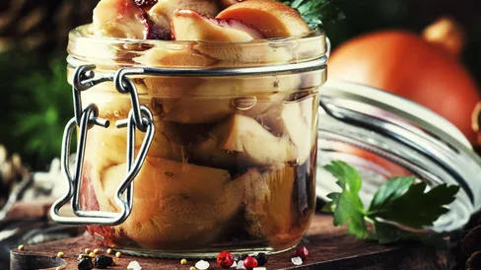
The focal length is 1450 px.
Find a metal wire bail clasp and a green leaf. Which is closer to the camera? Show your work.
Metal wire bail clasp: pixel (84, 126), depth ≈ 48.7 cm
Green leaf: pixel (388, 207), depth ≈ 53.6 cm
Depths: 48.7 < 53.6
Closer to the camera: metal wire bail clasp
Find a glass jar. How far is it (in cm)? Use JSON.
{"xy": [194, 143], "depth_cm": 47.8}
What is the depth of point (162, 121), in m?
0.481
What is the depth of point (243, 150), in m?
0.481
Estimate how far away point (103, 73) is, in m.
0.494
